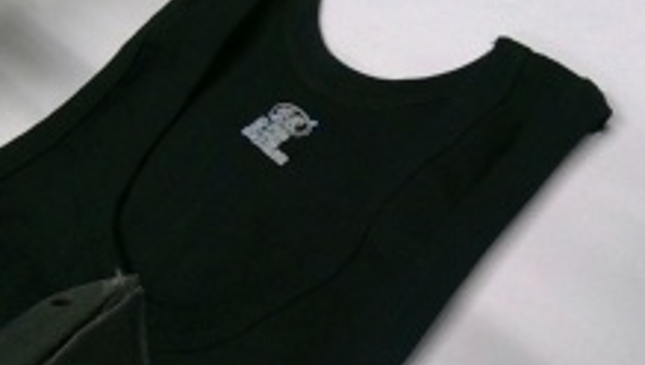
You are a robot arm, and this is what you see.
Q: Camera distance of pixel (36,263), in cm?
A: 26.5cm
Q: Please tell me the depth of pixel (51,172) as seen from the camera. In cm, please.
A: 29.5cm
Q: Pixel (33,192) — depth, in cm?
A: 29.2cm
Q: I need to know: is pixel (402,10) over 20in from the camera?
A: no
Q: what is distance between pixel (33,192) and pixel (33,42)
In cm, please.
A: 11.3cm
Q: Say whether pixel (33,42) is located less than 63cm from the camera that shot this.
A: yes
